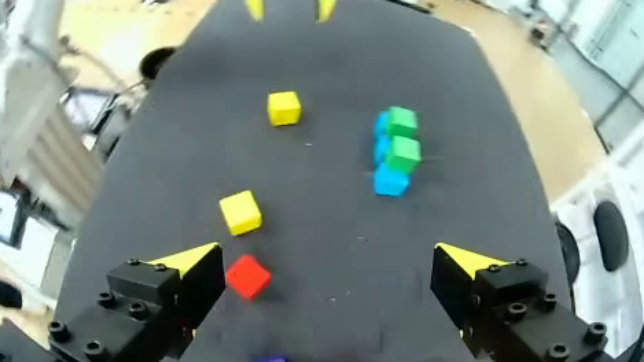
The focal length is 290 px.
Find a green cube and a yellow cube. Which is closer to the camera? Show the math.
Green cube: pixel (404, 155), depth ≈ 31.5 cm
Yellow cube: pixel (239, 207), depth ≈ 26.2 cm
Compare the depths: 26.2 < 31.5
Closer: yellow cube
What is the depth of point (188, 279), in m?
0.07
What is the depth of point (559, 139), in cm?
203.9
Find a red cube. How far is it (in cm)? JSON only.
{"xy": [249, 279], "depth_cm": 22.4}
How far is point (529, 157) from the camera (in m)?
0.47
